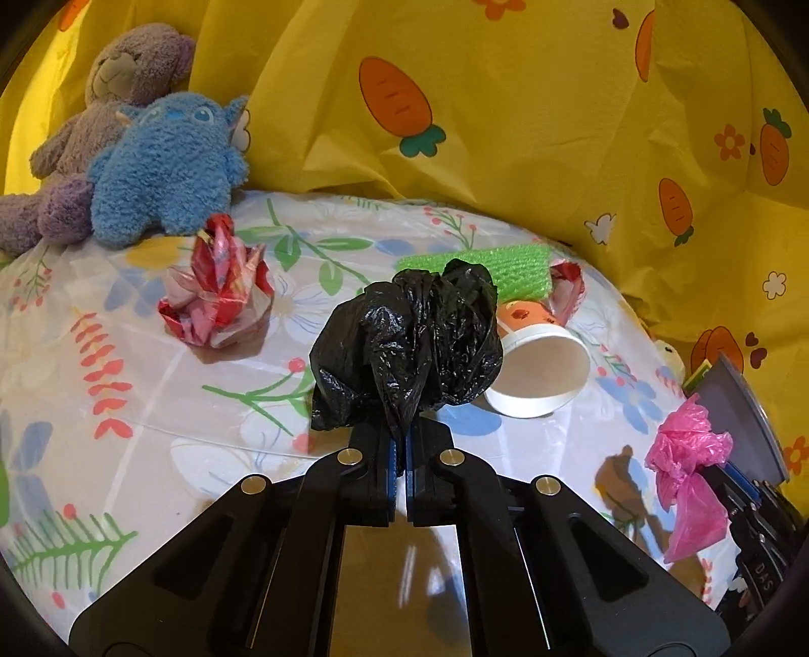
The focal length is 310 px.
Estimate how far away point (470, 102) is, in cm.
32.6
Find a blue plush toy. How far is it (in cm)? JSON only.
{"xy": [172, 170], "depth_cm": 21.1}
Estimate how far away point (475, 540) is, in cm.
5.1
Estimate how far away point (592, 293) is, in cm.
35.5
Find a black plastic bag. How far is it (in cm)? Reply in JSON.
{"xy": [417, 343], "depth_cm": 10.6}
